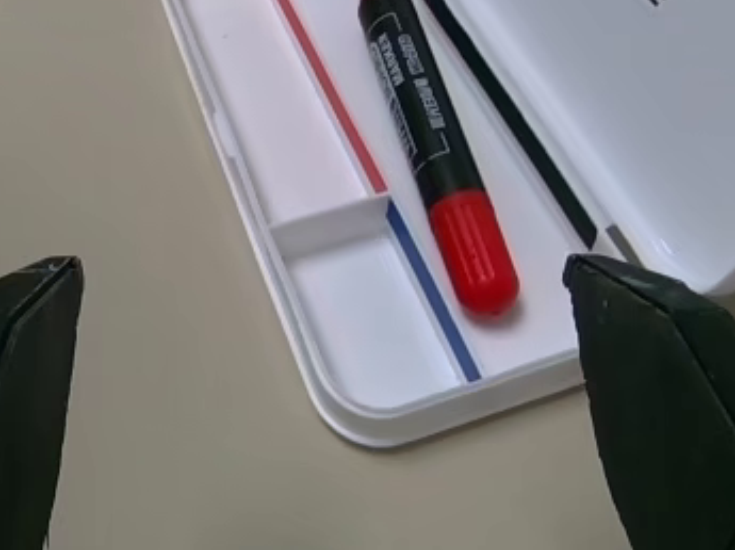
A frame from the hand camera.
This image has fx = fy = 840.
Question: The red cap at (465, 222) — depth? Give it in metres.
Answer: 0.222 metres

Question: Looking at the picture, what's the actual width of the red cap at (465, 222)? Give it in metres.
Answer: 0.015 metres

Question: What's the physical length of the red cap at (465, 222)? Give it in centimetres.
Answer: 3.4 centimetres

